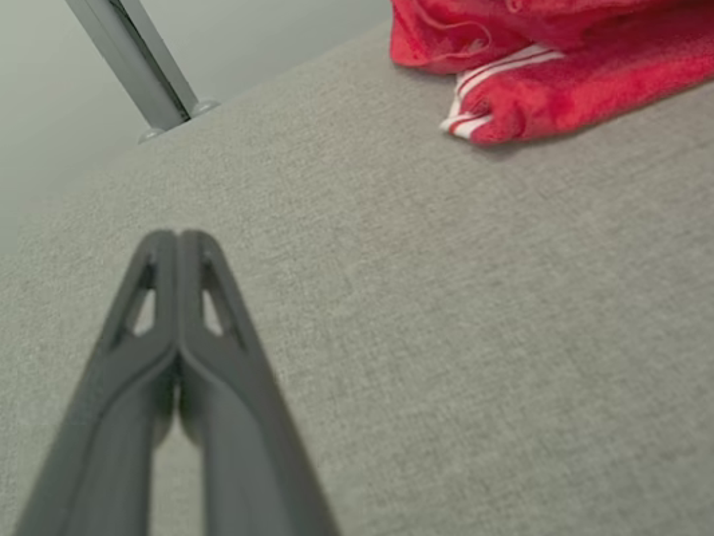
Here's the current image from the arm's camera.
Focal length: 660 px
Checking: how far is point (307,24) from my camera right now, in inches? Answer: 26.8 inches
Say how far point (268,462) is from point (671,240). Use inches. Answer: 7.5 inches
Which is closer to the camera if you compare point (378,152) and point (268,462)? Answer: Point (268,462)
From the camera, how far is point (543,346), in inches? Answer: 8.3 inches
